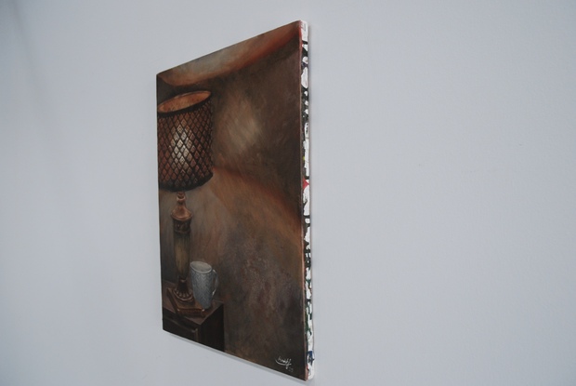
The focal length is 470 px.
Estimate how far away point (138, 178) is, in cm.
116.7
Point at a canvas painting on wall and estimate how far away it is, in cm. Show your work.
Position in the image: (238, 200)
Edges: (238, 44), (241, 356)
Apparent size = sqrt((241 - 238)**2 + (356 - 44)**2) = 312 px
Physical size ~ 60.0 cm
Distance from the camera = focal length * physical size / apparent size = 470 * 60.0 / 312 = 90.4 cm
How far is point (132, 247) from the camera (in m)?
1.193
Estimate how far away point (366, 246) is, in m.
0.772
